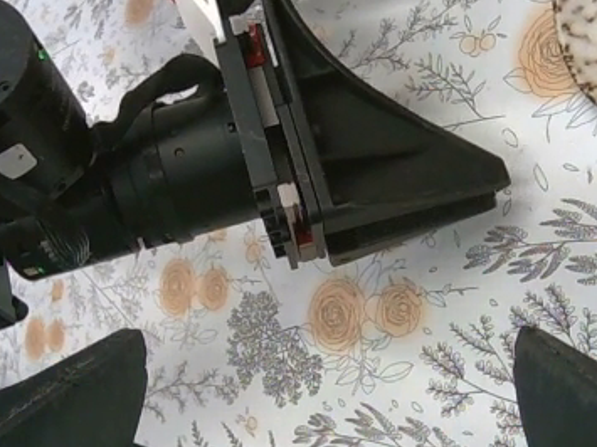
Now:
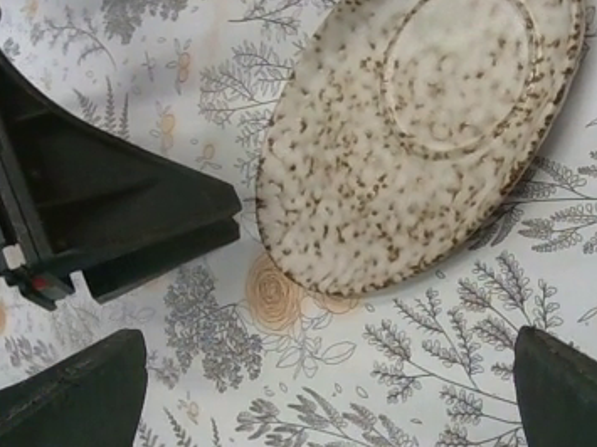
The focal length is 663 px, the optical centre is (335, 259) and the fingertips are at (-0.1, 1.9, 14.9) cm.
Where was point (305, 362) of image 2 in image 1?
[363, 379]
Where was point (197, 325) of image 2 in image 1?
[259, 345]
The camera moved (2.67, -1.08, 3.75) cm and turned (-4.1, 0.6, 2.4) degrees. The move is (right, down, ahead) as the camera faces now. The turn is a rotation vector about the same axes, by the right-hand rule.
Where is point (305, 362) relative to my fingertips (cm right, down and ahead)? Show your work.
In image 1: (363, 379)
Lens distortion: small
With the camera's turn undone = (363, 379) rotated by (4.1, -0.6, -2.4) degrees = (360, 329)
Shift in x = 360 − 305 = 55 px
Pixels from centre = 360 − 335 = 25 px
Depth = (focal length × move right − pixels from centre × move ahead) / shift = (663 × 2.67 − 25 × 3.75) / 55 = (1770.21 − 93.75) / 55 = 1676.46 / 55 = 30.5 cm
Right of the camera = (x − centre x) × depth / focal length = (305 − 335) × 30.5 / 663 = -1.4 cm
Down from the camera = (y − centre y) × depth / focal length = (362 − 259) × 30.5 / 663 = 4.7 cm
From the fingertips = (right, down, depth) − fingertips = (-1.4, 4.7, 30.5) − (-0.1, 1.9, 14.9) = (-1.3, 2.8, 15.6) cm
Between the fingers? no
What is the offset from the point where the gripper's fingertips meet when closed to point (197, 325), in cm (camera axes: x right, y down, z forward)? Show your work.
In image 1: (259, 345)
Lens distortion: small
With the camera's turn undone = (259, 345) rotated by (4.1, -0.6, -2.4) degrees = (255, 300)
Shift in x = 255 − 197 = 58 px
Pixels from centre = 255 − 335 = -80 px
Depth = (focal length × move right − pixels from centre × move ahead) / shift = (663 × 2.67 − (-80) × 3.75) / 58 = (1770.21 − (-300)) / 58 = 2070.21 / 58 = 35.7 cm
Right of the camera = (x − centre x) × depth / focal length = (197 − 335) × 35.7 / 663 = -7.4 cm
Down from the camera = (y − centre y) × depth / focal length = (325 − 259) × 35.7 / 663 = 3.6 cm
From the fingertips = (right, down, depth) − fingertips = (-7.4, 3.6, 35.7) − (-0.1, 1.9, 14.9) = (-7.3, 1.7, 20.8) cm
Between the fingers? no
